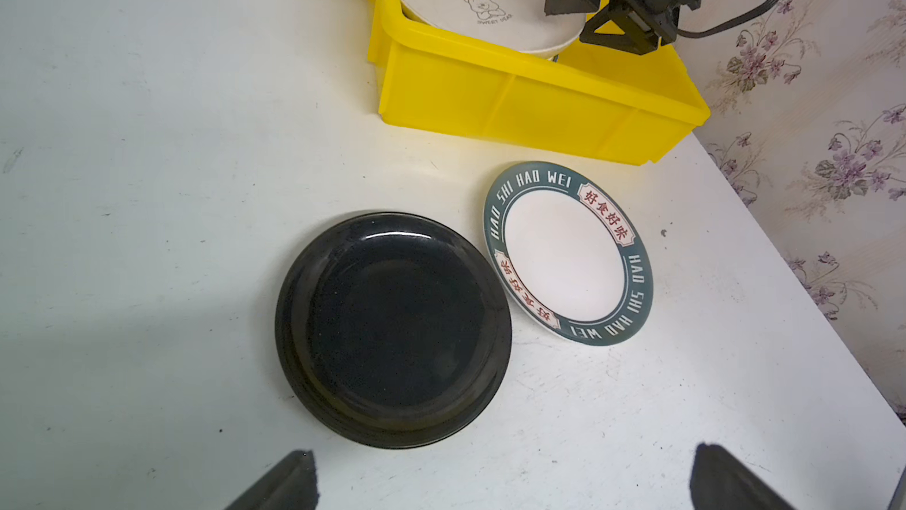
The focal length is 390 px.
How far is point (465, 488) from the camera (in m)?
0.237
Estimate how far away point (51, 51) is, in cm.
25.5
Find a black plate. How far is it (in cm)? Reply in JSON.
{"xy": [393, 326], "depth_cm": 25.8}
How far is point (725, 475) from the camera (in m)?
0.082
